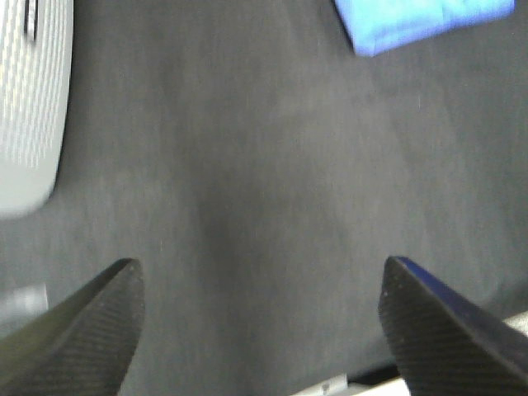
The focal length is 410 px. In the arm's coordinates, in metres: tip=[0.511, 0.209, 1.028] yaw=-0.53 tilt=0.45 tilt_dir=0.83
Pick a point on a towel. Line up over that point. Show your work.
Towel: at (421, 23)
Where the gripper would land: (227, 232)
Error right in the image ≈ 0.204 m
Error up in the image ≈ 0.227 m
Image right, in the arm's axes = (cos(yaw), sin(yaw)) = (cos(-0.53), sin(-0.53)) = (0.863, -0.506)
Image up, in the arm's axes = (-sin(yaw), cos(yaw)) = (0.506, 0.863)
Move = error right × image right + error up × image up = 0.204 × (0.863, -0.506) + 0.227 × (0.506, 0.863) = (0.291, 0.093) m
Target = tip + move = (0.511, 0.209) + (0.291, 0.093) = (0.802, 0.302) m
Distance to move = √(0.291² + 0.093²) = 0.305 m
Lined up before moving (within 0.02 m)? 0.305 ≥ 0.02, so no
